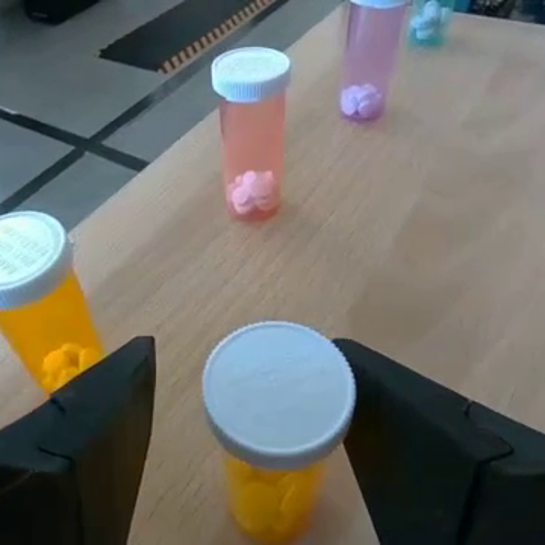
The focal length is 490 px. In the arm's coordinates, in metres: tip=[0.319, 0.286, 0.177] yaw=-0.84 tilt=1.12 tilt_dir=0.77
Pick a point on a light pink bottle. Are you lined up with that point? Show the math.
Light pink bottle: pixel (249, 137)
Where the gripper would land if lowered vertically: (257, 447)
Offset right in the picture ~ 0.005 m
Offset up in the picture ~ 0.098 m
Picture right, in the arm's axes = (cos(yaw), sin(yaw)) = (cos(-0.84), sin(-0.84)) = (0.667, -0.745)
Picture up, in the arm's axes = (-sin(yaw), cos(yaw)) = (0.745, 0.667)
Move = offset right * picture right + offset up * picture up = 0.005 * (0.667, -0.745) + 0.098 * (0.745, 0.667) = (0.076, 0.062) m
New position = tip + move = (0.319, 0.286) + (0.076, 0.062) = (0.395, 0.348) m
Distance to move = sqrt(0.076**2 + 0.062**2) = 0.098 m
Lined up (within 0.02 m)? 0.098 >= 0.02, so no
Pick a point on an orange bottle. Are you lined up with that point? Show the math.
Orange bottle: pixel (23, 295)
Where the gripper would land if lowered vertically: (257, 447)
Offset right in the picture ~ -0.049 m
Offset up in the picture ~ 0.011 m
Picture right, in the arm's axes = (cos(yaw), sin(yaw)) = (cos(-0.84), sin(-0.84)) = (0.667, -0.745)
Picture up, in the arm's axes = (-sin(yaw), cos(yaw)) = (0.745, 0.667)
Move = offset right * picture right + offset up * picture up = -0.049 * (0.667, -0.745) + 0.011 * (0.745, 0.667) = (-0.024, 0.044) m
New position = tip + move = (0.319, 0.286) + (-0.024, 0.044) = (0.295, 0.330) m
Distance to move = sqrt((-0.024)**2 + 0.044**2) = 0.050 m
Lined up (within 0.02 m)? 0.050 >= 0.02, so no
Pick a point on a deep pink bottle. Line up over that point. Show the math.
Deep pink bottle: pixel (371, 61)
Where the gripper would land if lowered vertically: (257, 447)
Offset right in the picture ~ 0.066 m
Offset up in the picture ~ 0.168 m
Picture right, in the arm's axes = (cos(yaw), sin(yaw)) = (cos(-0.84), sin(-0.84)) = (0.667, -0.745)
Picture up, in the arm's axes = (-sin(yaw), cos(yaw)) = (0.745, 0.667)
Move = offset right * picture right + offset up * picture up = 0.066 * (0.667, -0.745) + 0.168 * (0.745, 0.667) = (0.169, 0.063) m
New position = tip + move = (0.319, 0.286) + (0.169, 0.063) = (0.488, 0.349) m
Distance to move = sqrt(0.169**2 + 0.063**2) = 0.180 m
Lined up before the move (within 0.02 m)? 0.180 >= 0.02, so no
